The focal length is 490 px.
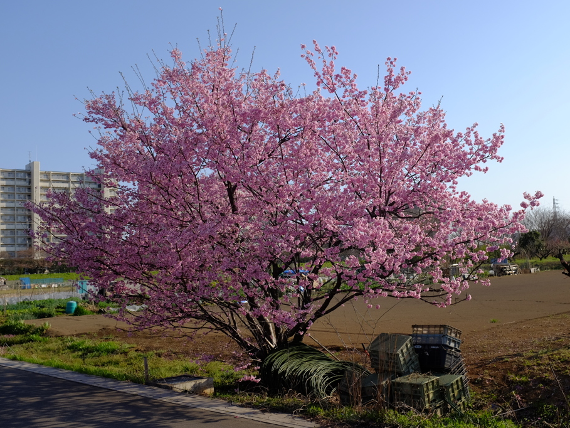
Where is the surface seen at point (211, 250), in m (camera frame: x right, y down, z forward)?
(-1.17, 0.58, 7.80)

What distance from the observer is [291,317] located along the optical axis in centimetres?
732

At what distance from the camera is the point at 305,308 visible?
7748mm

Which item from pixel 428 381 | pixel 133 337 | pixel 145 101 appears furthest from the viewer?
pixel 133 337

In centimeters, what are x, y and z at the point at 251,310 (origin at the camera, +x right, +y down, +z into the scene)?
(-57, 167, 848)

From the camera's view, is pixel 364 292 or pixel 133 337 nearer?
pixel 364 292

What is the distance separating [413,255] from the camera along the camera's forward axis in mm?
6929

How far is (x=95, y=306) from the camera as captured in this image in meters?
27.0

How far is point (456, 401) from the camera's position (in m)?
6.22

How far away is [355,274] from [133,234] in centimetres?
388

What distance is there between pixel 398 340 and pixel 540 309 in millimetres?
12401

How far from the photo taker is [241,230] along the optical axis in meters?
8.01

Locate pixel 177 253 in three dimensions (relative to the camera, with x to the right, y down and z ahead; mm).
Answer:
(-1645, 601, 7603)

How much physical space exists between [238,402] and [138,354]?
626 centimetres

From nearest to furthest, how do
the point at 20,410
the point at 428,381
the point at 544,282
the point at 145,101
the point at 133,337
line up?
the point at 428,381
the point at 20,410
the point at 145,101
the point at 133,337
the point at 544,282

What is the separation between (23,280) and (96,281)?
4317 cm

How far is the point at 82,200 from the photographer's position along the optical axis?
27.9 feet

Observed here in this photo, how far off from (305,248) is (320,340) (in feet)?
22.2

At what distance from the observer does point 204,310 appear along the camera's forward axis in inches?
321

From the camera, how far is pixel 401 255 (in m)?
6.57

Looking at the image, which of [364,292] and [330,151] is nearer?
[364,292]

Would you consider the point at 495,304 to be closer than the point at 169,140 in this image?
No

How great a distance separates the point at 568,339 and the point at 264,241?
6.57 m
